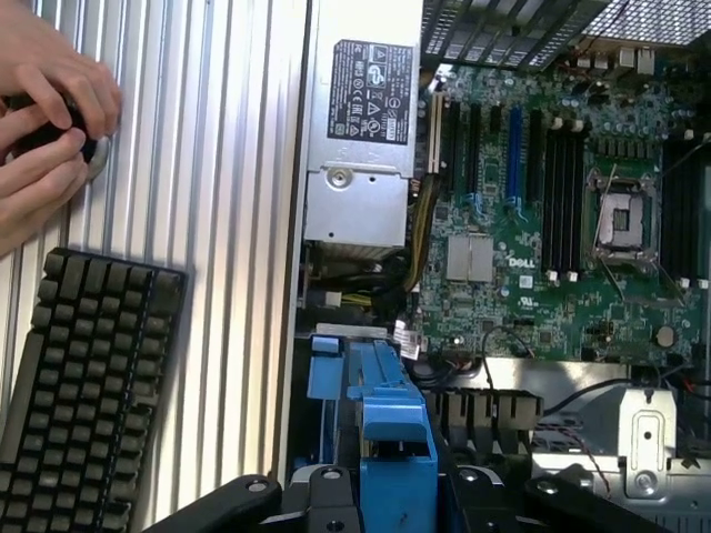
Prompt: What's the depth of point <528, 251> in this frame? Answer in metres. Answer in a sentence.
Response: Measured from the camera, point <528, 251> is 0.422 metres away.

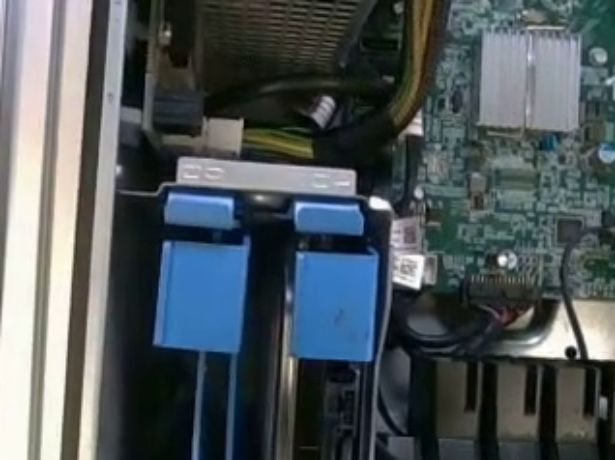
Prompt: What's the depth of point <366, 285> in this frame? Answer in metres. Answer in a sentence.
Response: Measured from the camera, point <366, 285> is 0.188 metres away.

